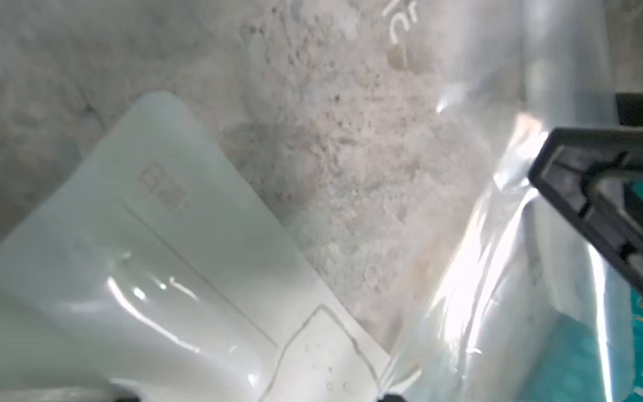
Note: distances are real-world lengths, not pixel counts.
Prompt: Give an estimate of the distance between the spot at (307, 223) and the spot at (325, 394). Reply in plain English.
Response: Measured in 3D, the distance from the spot at (307, 223) to the spot at (325, 394) is 6.0 cm.

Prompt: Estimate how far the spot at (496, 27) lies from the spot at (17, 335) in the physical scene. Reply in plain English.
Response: Measured in 3D, the distance from the spot at (17, 335) to the spot at (496, 27) is 15.1 cm.

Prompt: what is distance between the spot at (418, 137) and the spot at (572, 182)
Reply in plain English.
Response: The direct distance between the spot at (418, 137) and the spot at (572, 182) works out to 4.4 cm.

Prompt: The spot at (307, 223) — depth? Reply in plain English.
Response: The camera is separated from the spot at (307, 223) by 11.6 cm.

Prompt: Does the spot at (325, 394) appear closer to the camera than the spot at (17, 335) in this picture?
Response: No

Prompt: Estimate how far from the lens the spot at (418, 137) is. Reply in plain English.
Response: From the viewpoint of this photo, the spot at (418, 137) is 13.6 cm away.

